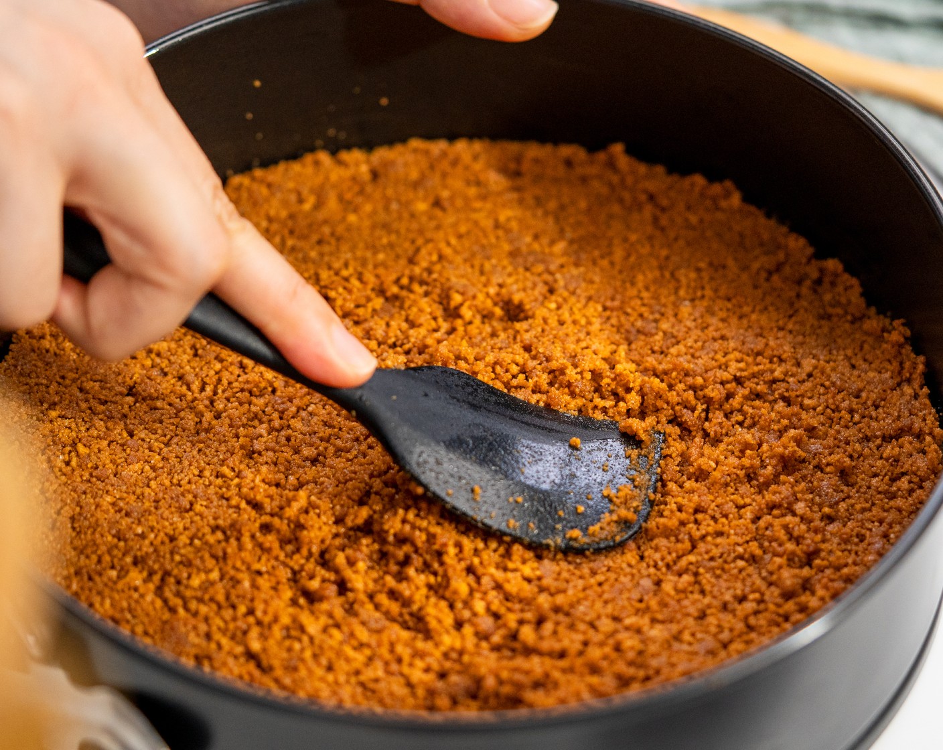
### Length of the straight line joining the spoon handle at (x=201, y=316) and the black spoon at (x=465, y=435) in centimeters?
7.7 centimetres.

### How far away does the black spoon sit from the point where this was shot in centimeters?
38.3 centimetres.

